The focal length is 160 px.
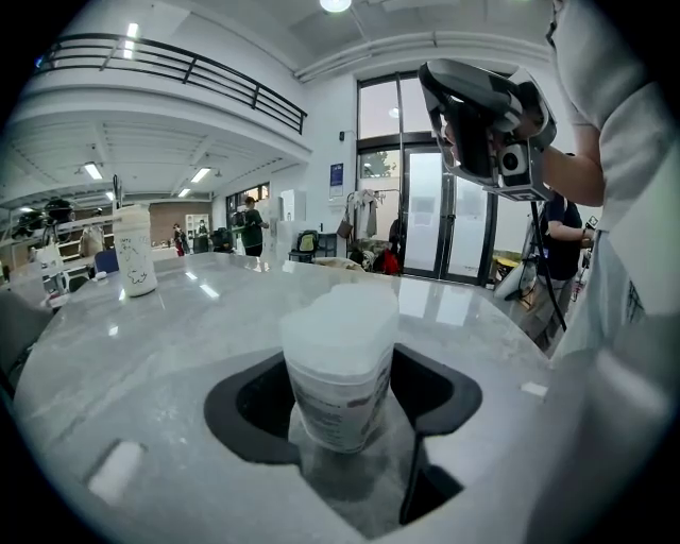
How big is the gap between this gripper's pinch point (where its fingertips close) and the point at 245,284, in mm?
303

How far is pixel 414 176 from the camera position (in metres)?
2.605

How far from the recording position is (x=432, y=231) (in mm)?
2683

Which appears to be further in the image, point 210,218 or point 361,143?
point 210,218

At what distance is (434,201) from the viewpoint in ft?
8.386

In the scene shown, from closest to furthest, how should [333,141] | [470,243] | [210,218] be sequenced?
[470,243] → [333,141] → [210,218]

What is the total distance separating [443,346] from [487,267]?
3.242 meters

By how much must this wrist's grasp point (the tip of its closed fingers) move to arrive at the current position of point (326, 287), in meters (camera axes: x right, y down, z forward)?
(-0.042, -0.011, 0.217)

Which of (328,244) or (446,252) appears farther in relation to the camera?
(328,244)

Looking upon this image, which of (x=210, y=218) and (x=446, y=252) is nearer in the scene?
(x=446, y=252)

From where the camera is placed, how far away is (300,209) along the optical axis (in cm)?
340.2

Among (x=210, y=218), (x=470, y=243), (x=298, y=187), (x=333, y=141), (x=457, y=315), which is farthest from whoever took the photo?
(x=210, y=218)

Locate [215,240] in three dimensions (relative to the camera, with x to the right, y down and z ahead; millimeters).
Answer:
(-4331, -884, 4549)

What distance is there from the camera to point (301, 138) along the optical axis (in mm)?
2814

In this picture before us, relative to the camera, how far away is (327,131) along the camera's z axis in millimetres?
2867

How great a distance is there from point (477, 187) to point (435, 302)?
321.4 cm

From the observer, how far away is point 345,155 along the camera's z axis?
9.357ft

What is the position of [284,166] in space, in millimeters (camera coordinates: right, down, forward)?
(-1498, -2551, 3546)

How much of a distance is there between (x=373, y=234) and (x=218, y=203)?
647.5 centimetres

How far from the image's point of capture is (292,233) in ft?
10.701

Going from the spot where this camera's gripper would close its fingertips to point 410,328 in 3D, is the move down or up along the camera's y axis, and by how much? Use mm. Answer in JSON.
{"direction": "down", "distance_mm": 27}

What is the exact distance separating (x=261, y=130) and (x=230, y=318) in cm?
329.3

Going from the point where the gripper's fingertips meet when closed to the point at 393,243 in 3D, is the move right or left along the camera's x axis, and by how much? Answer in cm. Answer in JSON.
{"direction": "right", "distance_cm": 84.3}

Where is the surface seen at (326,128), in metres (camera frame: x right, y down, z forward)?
(-0.365, -3.044, 2.859)

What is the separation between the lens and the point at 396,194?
270.2 centimetres

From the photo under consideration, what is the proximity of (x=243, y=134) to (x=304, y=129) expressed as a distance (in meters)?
1.837

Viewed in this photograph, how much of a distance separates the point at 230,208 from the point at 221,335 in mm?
6806
